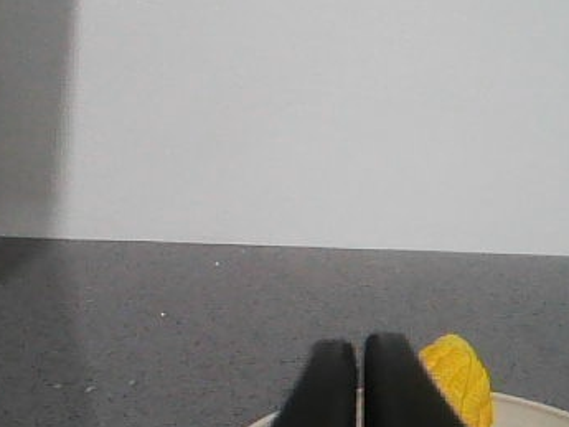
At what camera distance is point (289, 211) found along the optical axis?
674mm

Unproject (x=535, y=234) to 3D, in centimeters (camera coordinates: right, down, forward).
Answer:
(20.8, 1.8, 66.2)

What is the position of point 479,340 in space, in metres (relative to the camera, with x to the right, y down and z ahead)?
(0.124, 0.082, 0.514)

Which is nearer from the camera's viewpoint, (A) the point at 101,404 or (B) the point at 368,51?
(A) the point at 101,404

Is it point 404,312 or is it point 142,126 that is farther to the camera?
point 142,126

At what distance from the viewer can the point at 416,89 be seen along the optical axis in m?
0.64

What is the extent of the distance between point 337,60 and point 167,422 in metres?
0.33

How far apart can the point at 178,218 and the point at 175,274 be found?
0.09m

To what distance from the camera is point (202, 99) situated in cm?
65.6

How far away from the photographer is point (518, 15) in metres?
0.62

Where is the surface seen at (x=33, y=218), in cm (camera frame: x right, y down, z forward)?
(-20.6, 0.4, 69.2)

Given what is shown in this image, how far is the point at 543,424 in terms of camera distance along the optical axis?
0.37m

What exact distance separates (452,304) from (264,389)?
0.17m

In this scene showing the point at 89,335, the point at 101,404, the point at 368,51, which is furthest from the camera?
the point at 368,51

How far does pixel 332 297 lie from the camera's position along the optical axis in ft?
1.87

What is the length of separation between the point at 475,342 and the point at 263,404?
153 millimetres

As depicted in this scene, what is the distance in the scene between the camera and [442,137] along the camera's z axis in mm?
650

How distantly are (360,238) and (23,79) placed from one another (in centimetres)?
29.7

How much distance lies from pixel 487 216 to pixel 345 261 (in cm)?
12.8

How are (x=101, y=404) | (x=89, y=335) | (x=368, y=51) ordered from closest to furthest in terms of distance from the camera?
(x=101, y=404) → (x=89, y=335) → (x=368, y=51)

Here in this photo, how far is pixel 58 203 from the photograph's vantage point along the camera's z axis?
68.9 centimetres

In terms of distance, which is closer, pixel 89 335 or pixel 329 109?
pixel 89 335

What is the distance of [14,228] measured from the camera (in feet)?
2.28
